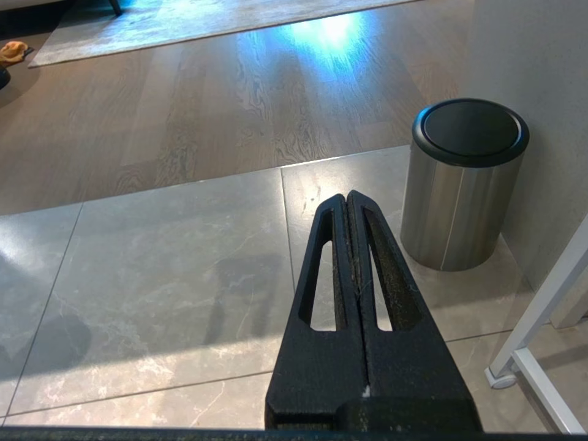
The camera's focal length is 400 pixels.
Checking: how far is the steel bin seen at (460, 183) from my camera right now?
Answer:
68.0 cm.
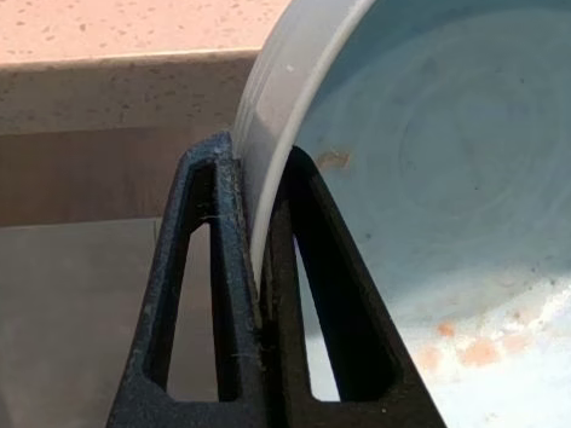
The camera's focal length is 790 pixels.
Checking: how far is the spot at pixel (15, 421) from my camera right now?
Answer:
106.8 cm.
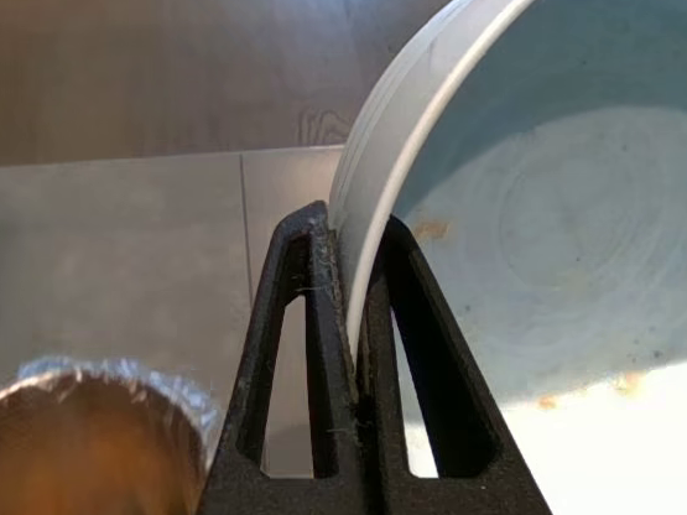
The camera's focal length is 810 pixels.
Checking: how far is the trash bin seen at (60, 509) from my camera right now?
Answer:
62.5 cm.
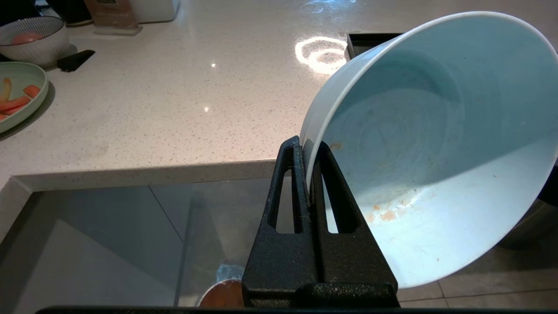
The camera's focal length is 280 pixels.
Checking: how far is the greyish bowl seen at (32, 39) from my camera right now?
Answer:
52.5 cm.
